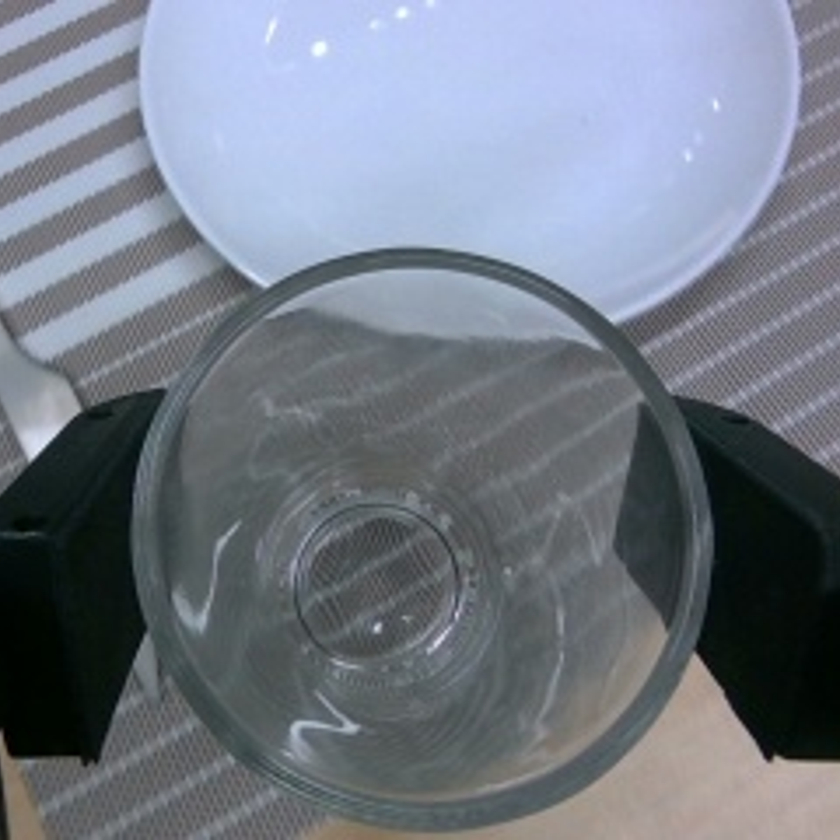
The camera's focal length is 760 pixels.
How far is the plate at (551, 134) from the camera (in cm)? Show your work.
Actual size ≈ 18.3 cm
Edges: (159, 161), (782, 161)
Size in pixels = 782 − 159 = 623 px
Distance from the camera = focal length × actual size ÷ size in pixels = 760 × 18.3 ÷ 623 = 22.3 cm
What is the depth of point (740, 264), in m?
0.229
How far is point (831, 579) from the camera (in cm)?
7.1
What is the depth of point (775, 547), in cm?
7.8
